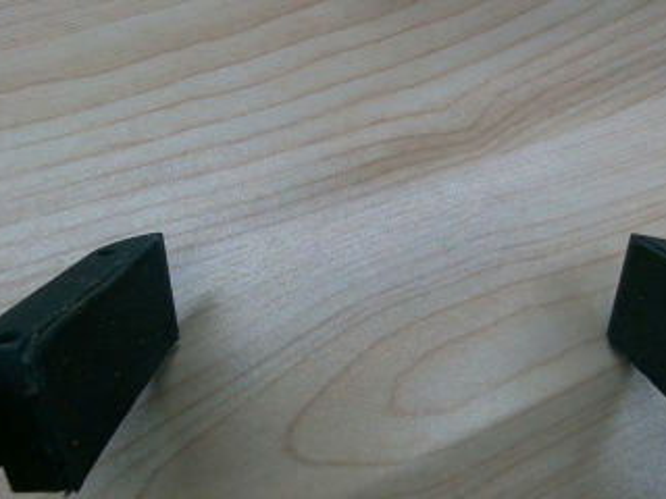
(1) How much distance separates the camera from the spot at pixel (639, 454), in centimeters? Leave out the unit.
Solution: 8.3
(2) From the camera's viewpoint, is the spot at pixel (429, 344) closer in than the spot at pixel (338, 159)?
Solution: Yes.
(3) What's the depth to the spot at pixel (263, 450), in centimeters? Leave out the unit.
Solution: 8.6
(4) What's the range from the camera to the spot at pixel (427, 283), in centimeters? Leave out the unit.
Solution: 9.9
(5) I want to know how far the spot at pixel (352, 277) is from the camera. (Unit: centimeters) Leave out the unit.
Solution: 10.0
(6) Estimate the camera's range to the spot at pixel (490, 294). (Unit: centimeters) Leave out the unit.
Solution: 9.7
